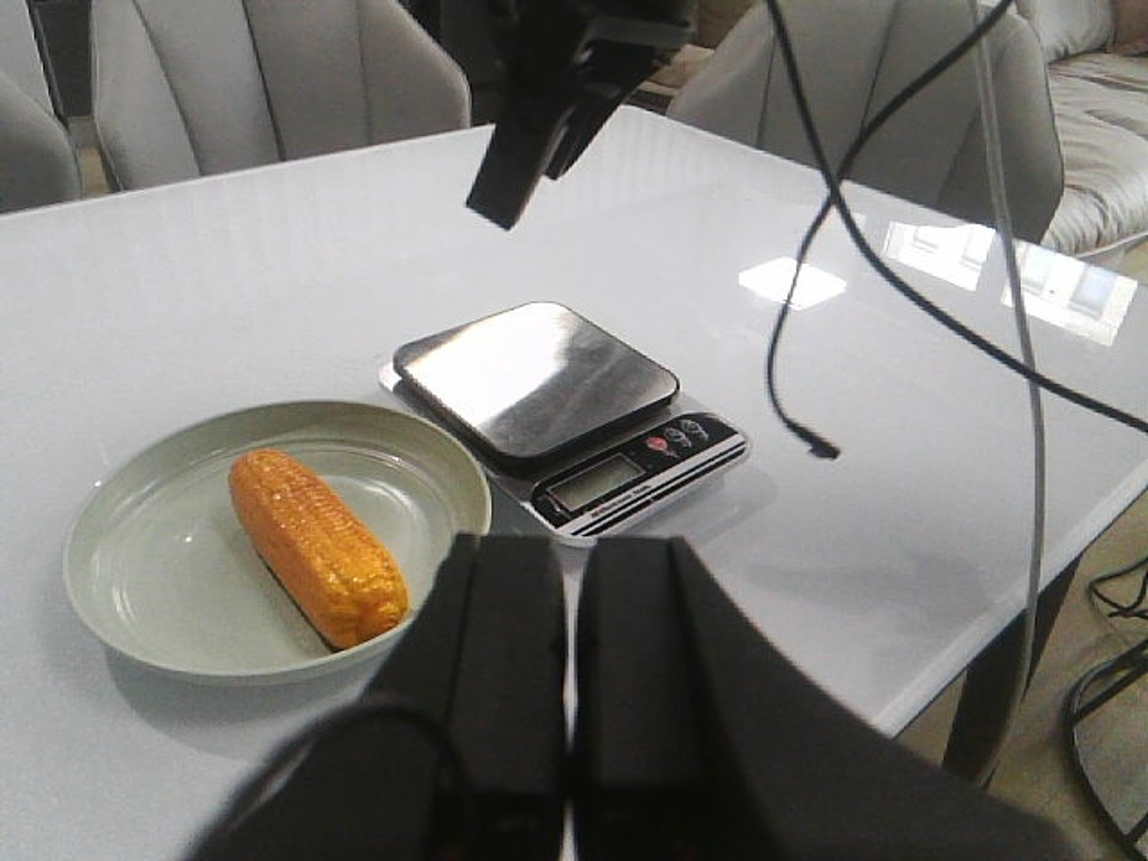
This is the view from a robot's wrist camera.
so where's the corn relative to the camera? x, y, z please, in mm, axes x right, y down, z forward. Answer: (-106, 77, 386)
